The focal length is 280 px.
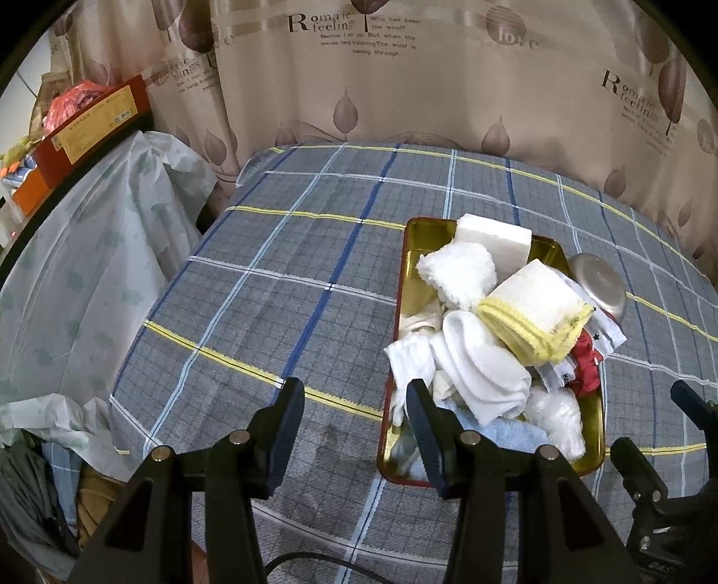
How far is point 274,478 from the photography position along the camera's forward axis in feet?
0.232

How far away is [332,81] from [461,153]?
0.898 feet

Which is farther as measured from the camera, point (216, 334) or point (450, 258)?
point (216, 334)

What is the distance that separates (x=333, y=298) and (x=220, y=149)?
17.55 inches

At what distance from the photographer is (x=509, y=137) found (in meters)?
0.358

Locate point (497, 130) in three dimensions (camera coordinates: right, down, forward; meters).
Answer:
(0.250, -0.312, 0.357)

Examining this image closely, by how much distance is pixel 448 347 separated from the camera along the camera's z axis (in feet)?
0.595

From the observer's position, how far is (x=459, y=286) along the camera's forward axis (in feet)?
0.619

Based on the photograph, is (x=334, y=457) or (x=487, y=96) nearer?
(x=334, y=457)

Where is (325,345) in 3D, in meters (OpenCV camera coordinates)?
(-0.026, 0.032, 0.245)

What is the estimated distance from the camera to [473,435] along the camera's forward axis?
0.250ft

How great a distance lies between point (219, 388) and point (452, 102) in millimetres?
528

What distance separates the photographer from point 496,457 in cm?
6.4

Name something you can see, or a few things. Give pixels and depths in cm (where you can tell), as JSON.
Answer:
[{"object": "white sponge block", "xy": [493, 234], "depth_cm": 21.0}, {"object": "red-rimmed gold tray", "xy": [410, 251]}, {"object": "plastic cover", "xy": [90, 251]}, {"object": "yellow-edged folded cloth", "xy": [534, 310], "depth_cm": 15.6}, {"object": "leaf-print curtain", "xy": [404, 90], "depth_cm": 35.8}, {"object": "upturned steel bowl", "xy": [596, 283]}]

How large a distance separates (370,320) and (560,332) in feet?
0.540

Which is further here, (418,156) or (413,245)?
(418,156)

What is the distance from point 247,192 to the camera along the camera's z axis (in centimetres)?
40.8

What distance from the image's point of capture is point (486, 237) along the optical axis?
21.1 centimetres
